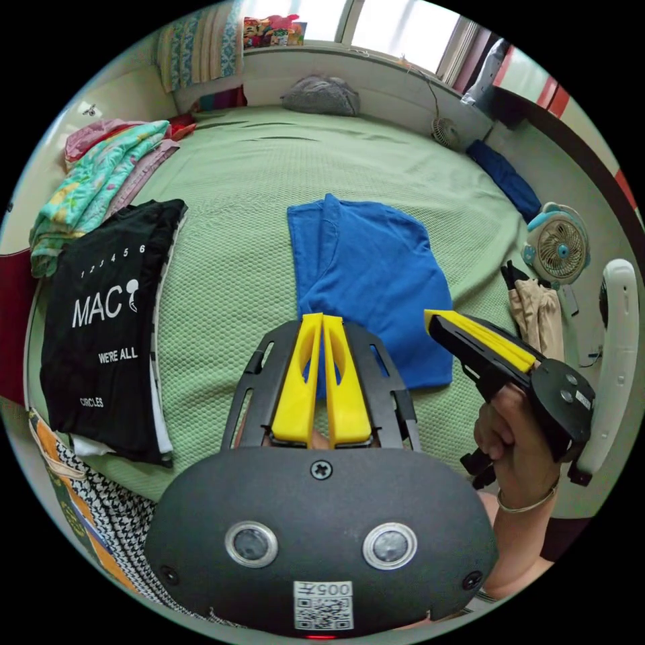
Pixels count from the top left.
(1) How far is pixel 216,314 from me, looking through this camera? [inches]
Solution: Pixel 216,314 appears at a camera distance of 9.2 inches.
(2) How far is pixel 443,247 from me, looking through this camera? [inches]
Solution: Pixel 443,247 appears at a camera distance of 13.8 inches.
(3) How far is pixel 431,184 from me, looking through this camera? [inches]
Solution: Pixel 431,184 appears at a camera distance of 17.8 inches.
